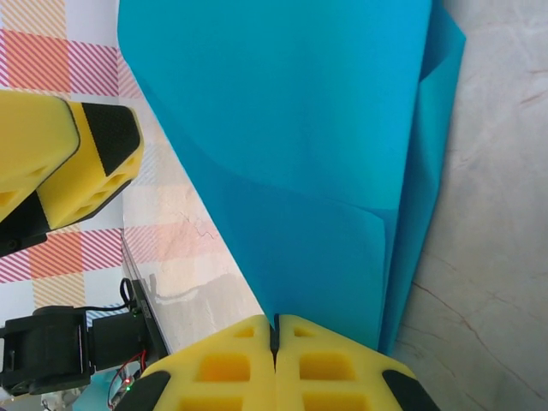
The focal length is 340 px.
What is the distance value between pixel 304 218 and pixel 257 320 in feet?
0.096

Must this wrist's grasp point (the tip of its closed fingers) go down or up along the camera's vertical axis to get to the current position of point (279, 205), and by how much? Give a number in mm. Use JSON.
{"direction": "up", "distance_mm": 35}

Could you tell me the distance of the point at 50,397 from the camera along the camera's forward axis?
1.735 feet

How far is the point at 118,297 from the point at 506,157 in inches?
31.28

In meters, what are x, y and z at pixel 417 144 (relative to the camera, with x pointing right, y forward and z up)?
(0.033, 0.075, 0.014)

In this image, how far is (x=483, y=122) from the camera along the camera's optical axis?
0.067m

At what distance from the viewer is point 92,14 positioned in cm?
58.4

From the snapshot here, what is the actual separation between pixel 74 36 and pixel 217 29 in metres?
0.636

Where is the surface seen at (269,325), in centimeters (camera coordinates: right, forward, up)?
(0.0, 8.2, -2.9)

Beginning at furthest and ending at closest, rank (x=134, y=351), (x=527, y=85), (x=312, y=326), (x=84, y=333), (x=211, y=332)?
(x=134, y=351) → (x=84, y=333) → (x=211, y=332) → (x=312, y=326) → (x=527, y=85)

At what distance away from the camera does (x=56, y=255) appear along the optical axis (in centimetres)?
64.8

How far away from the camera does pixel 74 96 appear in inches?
23.62

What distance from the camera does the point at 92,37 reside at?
591 mm

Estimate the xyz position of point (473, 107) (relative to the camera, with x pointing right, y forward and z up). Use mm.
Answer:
(42, 68, 20)

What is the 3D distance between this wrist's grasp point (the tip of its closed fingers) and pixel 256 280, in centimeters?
1.5

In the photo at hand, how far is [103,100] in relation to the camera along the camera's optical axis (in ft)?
2.047

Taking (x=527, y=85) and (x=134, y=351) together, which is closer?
(x=527, y=85)

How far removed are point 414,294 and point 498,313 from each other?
0.064 ft

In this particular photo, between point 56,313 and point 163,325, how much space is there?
0.127 metres

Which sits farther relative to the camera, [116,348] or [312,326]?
[116,348]

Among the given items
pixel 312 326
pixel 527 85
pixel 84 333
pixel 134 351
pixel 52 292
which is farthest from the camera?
pixel 52 292

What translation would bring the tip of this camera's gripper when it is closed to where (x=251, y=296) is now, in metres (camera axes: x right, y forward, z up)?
(-0.011, 0.074, -0.009)

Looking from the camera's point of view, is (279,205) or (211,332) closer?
(279,205)

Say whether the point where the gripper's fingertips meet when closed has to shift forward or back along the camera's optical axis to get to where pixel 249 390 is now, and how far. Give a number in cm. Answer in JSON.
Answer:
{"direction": "back", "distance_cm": 3.6}

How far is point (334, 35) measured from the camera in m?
0.083

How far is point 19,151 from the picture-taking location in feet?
0.287
